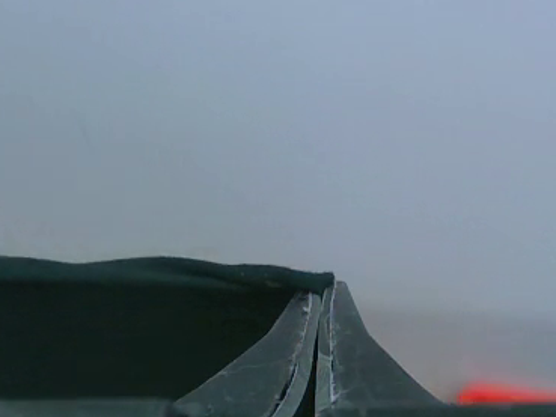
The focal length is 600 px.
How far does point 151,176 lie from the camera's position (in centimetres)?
39.4

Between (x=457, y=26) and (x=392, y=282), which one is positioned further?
(x=392, y=282)

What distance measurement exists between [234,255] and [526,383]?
0.878ft

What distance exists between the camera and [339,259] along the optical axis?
40.6 centimetres

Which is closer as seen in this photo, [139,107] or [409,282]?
[139,107]

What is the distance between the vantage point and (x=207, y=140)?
1.193ft

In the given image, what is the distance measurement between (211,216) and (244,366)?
31.5 centimetres

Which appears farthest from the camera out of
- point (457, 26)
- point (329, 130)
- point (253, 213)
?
point (253, 213)

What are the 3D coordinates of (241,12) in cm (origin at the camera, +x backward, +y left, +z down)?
(-31.3, 1.8, -10.1)

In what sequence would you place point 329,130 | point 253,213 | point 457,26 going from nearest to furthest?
point 457,26 → point 329,130 → point 253,213

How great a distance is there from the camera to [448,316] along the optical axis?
1.407 feet

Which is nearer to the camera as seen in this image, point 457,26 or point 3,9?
point 457,26

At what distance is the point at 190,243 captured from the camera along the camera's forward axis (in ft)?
1.425

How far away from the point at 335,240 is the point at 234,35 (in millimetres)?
147

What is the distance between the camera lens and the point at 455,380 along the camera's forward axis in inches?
19.60

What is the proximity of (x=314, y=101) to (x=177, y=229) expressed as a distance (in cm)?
14.9

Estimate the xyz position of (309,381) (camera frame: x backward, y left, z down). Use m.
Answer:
(-0.088, -0.005, 0.026)

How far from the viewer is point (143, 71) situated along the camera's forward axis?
346 millimetres

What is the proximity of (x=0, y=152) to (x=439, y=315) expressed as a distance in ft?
1.060

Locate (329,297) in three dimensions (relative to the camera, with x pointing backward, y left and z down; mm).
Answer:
(-132, -12, 20)

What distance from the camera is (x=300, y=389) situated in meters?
0.084

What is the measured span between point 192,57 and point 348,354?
0.268m

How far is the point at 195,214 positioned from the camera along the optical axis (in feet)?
1.346
